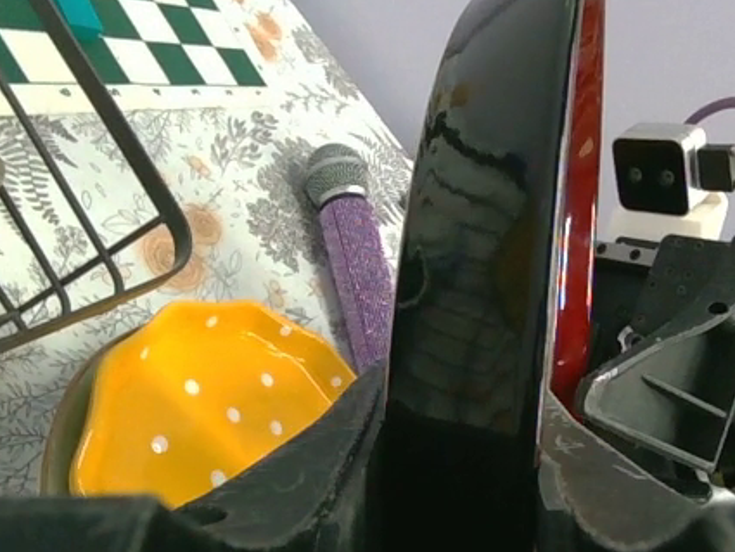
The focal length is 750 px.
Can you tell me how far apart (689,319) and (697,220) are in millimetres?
94

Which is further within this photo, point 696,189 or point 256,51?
point 256,51

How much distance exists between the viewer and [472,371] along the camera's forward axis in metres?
0.097

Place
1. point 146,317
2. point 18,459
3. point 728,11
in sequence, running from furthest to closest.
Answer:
point 728,11 → point 146,317 → point 18,459

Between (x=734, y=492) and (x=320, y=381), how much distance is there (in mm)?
260

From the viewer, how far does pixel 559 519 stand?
0.070 metres

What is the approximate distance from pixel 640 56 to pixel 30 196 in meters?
0.547

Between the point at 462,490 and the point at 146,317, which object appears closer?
the point at 462,490

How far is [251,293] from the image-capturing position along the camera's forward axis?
0.491 m

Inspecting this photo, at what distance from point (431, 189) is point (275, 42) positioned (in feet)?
2.032

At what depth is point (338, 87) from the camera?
733mm

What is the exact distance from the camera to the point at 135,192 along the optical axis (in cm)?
46.2

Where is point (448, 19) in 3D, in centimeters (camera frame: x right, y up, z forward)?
(8.3, 25.6, 74.0)

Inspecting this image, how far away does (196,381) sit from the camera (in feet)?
1.224

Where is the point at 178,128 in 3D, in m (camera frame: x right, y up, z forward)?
(-0.125, 0.099, 0.524)

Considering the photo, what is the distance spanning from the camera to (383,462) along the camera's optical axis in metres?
0.106

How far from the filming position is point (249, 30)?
2.169ft

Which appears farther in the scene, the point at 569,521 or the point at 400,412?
the point at 400,412

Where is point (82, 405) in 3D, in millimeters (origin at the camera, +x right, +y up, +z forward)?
(-114, -53, 316)

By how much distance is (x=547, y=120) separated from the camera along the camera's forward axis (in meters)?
0.093

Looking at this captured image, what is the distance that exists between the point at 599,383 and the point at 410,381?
0.167m

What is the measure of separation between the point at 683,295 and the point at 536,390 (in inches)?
10.04

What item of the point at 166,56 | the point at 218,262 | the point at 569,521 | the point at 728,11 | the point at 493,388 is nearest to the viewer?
the point at 569,521
